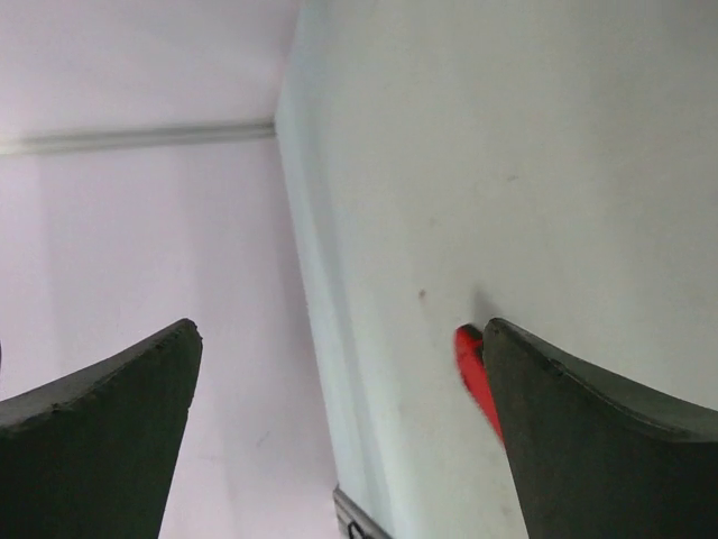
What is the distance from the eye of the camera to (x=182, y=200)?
92.9 cm

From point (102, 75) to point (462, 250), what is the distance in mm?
677

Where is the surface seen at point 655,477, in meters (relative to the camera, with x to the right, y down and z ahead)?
(0.041, 0.029, 0.068)

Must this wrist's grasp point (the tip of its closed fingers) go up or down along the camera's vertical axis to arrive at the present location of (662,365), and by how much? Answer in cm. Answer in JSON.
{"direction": "down", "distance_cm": 2.2}

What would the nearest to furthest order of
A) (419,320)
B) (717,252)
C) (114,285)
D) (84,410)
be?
(84,410), (717,252), (419,320), (114,285)

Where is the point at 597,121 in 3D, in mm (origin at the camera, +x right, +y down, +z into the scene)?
(107, -66, 219)

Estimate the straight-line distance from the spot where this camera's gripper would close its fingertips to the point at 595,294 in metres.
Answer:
0.15

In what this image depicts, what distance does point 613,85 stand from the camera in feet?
0.69

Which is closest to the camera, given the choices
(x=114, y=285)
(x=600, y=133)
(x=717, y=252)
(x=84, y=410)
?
(x=84, y=410)

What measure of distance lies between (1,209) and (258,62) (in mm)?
532

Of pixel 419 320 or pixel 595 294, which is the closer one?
pixel 595 294

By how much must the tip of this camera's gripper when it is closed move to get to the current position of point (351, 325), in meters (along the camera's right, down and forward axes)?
(-0.005, 0.055, 0.490)

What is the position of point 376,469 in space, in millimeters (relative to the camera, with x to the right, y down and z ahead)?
(21, 255, 614)

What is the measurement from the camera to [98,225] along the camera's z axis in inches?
34.54

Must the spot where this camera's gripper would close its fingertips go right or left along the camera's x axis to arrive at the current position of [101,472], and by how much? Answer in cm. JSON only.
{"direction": "left", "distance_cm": 4.2}

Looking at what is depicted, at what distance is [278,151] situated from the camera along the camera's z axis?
1.00 meters

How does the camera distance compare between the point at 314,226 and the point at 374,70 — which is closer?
the point at 374,70

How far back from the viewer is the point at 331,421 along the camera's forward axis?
82.6 cm

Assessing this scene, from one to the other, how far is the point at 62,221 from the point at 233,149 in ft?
1.14

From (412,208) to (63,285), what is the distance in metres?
0.72

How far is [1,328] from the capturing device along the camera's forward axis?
0.80 m

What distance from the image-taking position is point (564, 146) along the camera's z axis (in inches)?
9.47

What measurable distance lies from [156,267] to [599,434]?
913mm

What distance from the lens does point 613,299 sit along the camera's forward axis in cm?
22.4

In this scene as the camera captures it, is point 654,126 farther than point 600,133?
No

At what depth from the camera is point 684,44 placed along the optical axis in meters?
0.18

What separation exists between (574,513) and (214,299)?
87.7 cm
